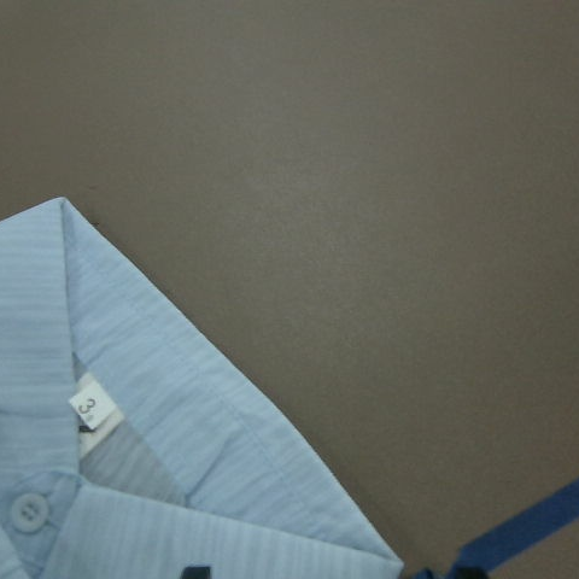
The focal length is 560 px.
(1) 0.03 m of clearance, enough for the white button near (29, 507)? Answer yes or no.
Solution: Yes.
(2) From where this photo was taken, how far away is the white button near (29, 507), in m? Leave out the unit.
Solution: 0.184
